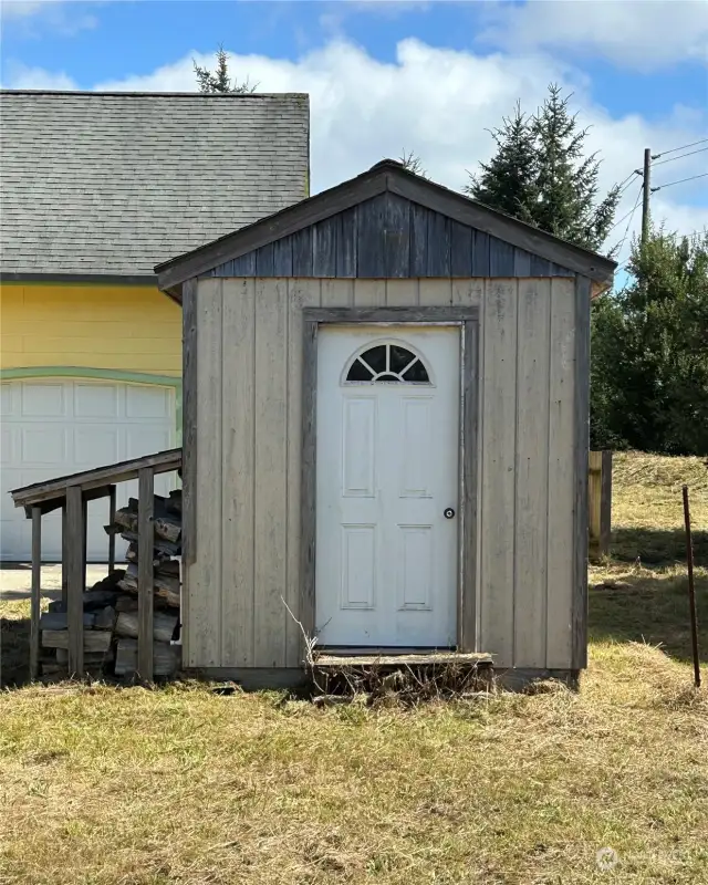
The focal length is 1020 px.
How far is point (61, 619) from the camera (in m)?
6.76
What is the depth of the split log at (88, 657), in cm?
674.2
